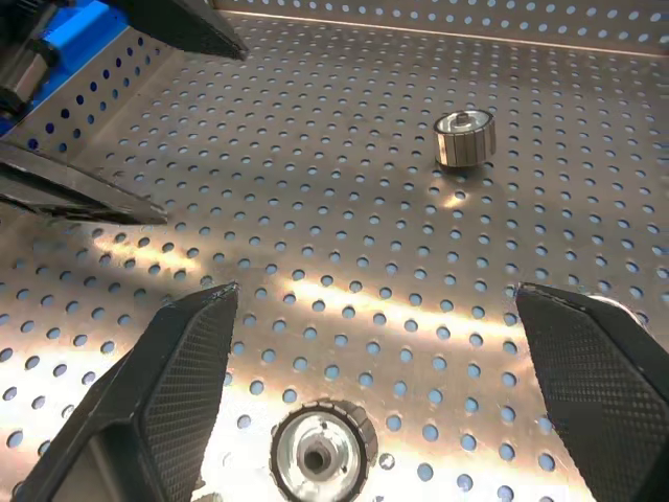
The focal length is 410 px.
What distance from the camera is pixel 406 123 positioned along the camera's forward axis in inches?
12.29

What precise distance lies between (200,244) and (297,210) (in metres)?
0.064

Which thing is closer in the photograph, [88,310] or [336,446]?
[336,446]

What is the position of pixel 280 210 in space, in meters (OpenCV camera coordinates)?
(-0.032, -0.026, 0.266)

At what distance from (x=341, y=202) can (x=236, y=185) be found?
73 millimetres

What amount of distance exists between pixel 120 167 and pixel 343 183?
0.162m

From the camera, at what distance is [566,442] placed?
0.264ft

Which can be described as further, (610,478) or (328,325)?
(328,325)

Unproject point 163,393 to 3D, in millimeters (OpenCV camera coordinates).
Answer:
(-25, 22, 62)

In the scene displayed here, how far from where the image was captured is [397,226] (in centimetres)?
25.7

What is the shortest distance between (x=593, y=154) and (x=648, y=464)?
285mm

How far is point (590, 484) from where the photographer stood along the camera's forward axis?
2.88 inches

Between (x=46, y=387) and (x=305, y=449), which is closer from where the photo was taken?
(x=305, y=449)

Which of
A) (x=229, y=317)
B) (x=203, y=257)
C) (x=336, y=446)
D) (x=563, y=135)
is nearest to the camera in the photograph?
(x=229, y=317)

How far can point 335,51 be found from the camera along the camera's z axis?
379mm

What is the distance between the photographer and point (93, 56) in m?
0.307

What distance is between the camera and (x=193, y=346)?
0.243ft

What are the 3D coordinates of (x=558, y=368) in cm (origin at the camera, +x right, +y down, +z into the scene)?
(4.7, 2.4, 8.4)

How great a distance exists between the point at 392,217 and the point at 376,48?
0.672 ft

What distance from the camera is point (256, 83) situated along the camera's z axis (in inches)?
13.91

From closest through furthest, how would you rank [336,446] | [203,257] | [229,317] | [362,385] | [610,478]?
[610,478] < [229,317] < [336,446] < [362,385] < [203,257]

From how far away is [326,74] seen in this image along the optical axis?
357mm

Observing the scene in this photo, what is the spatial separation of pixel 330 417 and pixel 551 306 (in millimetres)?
106
